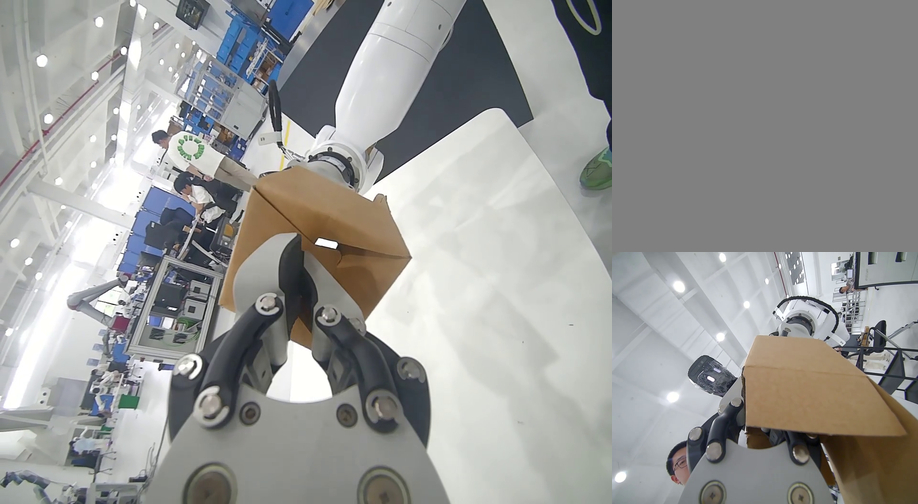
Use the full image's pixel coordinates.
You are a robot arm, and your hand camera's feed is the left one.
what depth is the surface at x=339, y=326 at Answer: 8.2 cm
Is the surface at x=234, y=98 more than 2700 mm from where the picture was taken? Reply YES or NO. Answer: YES
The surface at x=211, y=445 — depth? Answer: 5.4 cm
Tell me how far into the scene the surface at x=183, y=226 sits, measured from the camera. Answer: 311.8 cm
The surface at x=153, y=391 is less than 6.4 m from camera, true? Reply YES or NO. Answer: YES
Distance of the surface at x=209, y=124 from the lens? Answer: 650.0 cm
